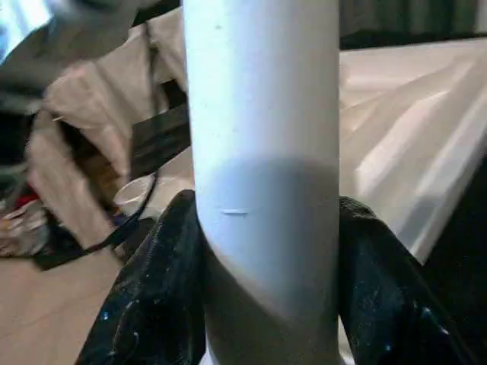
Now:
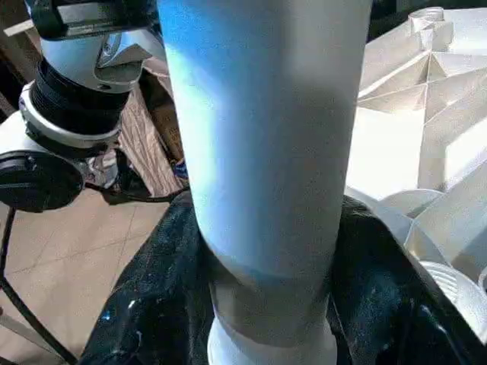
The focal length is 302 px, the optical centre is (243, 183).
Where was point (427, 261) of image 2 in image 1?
hidden
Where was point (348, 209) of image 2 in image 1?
on the gripper
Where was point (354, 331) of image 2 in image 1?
on the gripper
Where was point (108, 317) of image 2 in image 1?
on the gripper
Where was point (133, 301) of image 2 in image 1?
on the gripper
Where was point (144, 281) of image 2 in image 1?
on the gripper
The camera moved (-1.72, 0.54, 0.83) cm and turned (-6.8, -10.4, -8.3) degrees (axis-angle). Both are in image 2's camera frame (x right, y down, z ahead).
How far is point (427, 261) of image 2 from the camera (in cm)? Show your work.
Match in image 1: hidden, so can't triangulate
Depth by eye: about 22.5 cm
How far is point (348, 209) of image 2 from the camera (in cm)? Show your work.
Match in image 1: it moves with the camera, so can't triangulate
Depth by eye: about 8.7 cm
